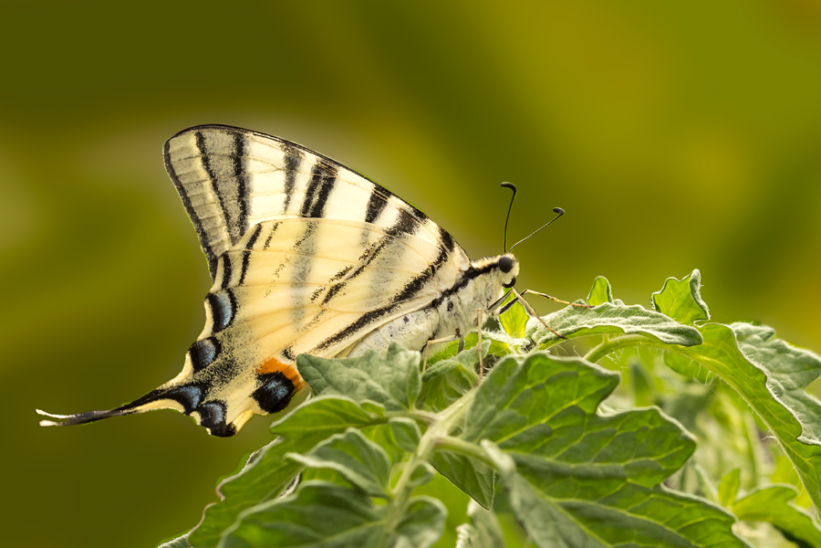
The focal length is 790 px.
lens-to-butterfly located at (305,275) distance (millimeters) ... 96
